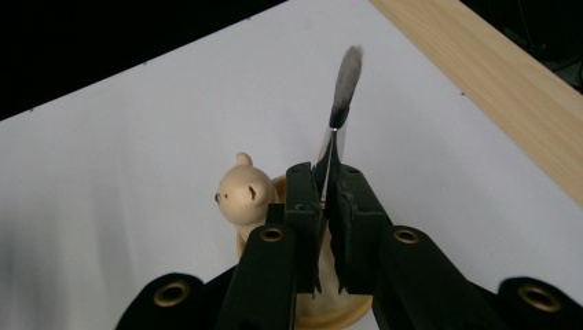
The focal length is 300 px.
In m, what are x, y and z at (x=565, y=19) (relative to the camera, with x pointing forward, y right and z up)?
(0.923, 0.850, 0.449)

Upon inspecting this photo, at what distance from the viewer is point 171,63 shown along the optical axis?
1.040 ft

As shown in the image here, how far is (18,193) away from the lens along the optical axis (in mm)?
267

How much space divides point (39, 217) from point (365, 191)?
293mm

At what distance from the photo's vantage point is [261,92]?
283mm

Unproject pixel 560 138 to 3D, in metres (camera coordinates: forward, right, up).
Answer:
(0.254, 0.230, 0.023)

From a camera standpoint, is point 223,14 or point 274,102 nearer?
point 274,102

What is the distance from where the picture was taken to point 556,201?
20.4 cm

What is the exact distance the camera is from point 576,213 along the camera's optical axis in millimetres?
199

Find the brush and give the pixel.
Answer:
[341, 88]

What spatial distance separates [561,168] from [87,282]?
1.262 ft

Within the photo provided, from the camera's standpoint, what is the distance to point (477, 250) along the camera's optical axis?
19.6 centimetres

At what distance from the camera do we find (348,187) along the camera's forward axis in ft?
0.290

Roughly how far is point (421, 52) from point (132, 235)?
11.76 inches

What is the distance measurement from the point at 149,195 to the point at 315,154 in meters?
0.143

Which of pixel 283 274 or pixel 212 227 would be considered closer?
pixel 283 274

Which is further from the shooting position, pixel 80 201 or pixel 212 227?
pixel 80 201

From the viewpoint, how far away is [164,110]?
0.290 meters
